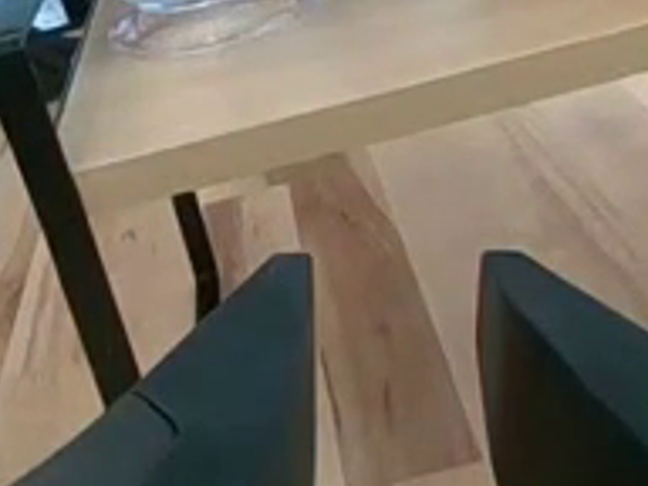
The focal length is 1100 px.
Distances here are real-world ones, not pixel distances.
(1) Could you work out the distance between the spot at x=582, y=79 and the spot at x=538, y=1?
Solution: ~33 mm
(2) Check: the spot at x=582, y=79 nearer than 100 mm to camera?
Solution: No
(3) Which has more distance from the camera: the spot at x=318, y=221 or the spot at x=602, y=62?
Solution: The spot at x=318, y=221
(4) Find the real distance, not the image one, between the spot at x=406, y=291 and the spot at x=318, y=221.
Solution: ~81 mm
(5) Which is at less depth: the spot at x=406, y=291 or the spot at x=491, y=109?
Solution: The spot at x=491, y=109
(6) Where along the depth axis is the spot at x=538, y=1, counting from the camera?
Solution: ~269 mm
(7) Could you estimate how far the spot at x=646, y=197 is from the camera?
Solution: ~464 mm
